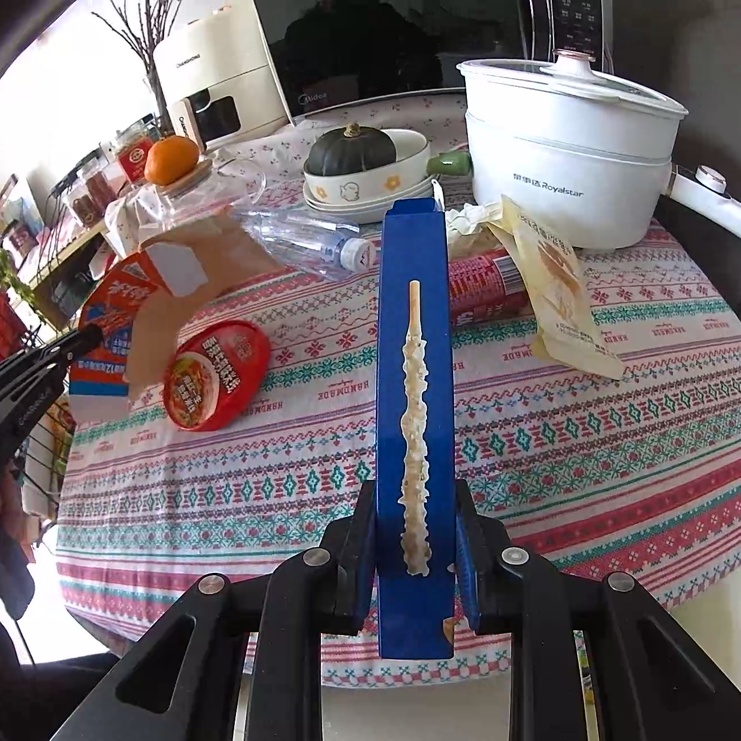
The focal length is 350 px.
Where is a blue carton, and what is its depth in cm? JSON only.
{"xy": [413, 353], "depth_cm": 11.0}
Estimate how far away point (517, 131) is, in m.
0.224
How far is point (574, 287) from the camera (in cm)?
25.3
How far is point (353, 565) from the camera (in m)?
0.075
